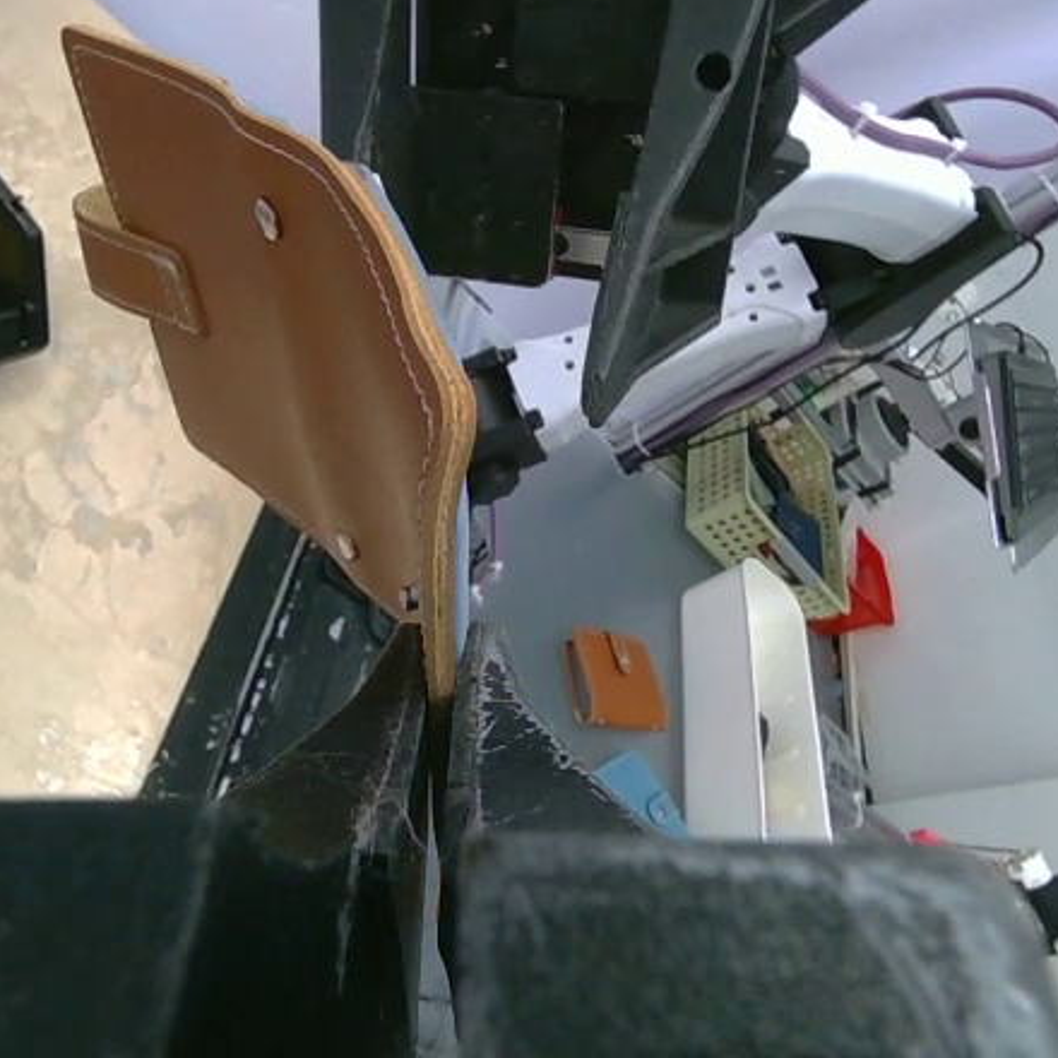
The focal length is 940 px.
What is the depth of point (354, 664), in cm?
60.3
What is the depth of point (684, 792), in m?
0.79
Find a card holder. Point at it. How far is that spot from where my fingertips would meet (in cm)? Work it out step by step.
Where the fingertips would meet: at (455, 646), depth: about 14.8 cm
Card holder: at (609, 667), depth: about 76.6 cm
Ahead = object depth - fingertip depth = 76.6 - 14.8 = 61.8 cm
Right of the fingertips: about 9.2 cm
Down from the fingertips: about 12.1 cm
Total distance = sqrt(ahead^2 + right^2 + down^2) = sqrt(61.8^2 + 9.2^2 + 12.1^2) = 63.6 cm
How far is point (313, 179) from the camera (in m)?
0.13
